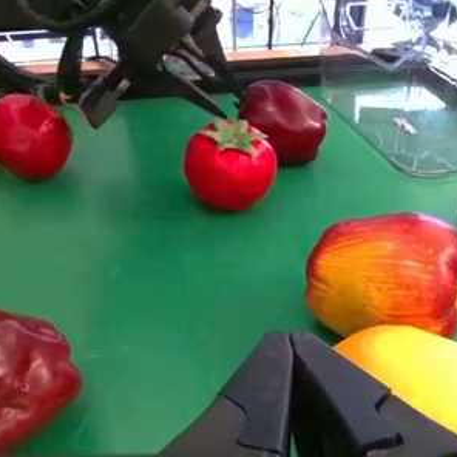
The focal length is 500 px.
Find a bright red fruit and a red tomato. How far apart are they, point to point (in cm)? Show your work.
Bright red fruit: at (28, 132), depth ≈ 39.9 cm
Red tomato: at (230, 158), depth ≈ 36.8 cm
Difference in the image plane ≈ 16.5 cm
Depth difference = 39.9 − 36.8 = 3.1 cm
Distance = √(difference in the image plane² + depth difference²) = √(16.5² + 3.1²) = 16.8 cm
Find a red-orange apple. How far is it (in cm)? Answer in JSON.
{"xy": [388, 260], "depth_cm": 24.5}
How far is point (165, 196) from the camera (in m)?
0.42
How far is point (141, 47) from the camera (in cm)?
35.2
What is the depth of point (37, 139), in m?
0.40
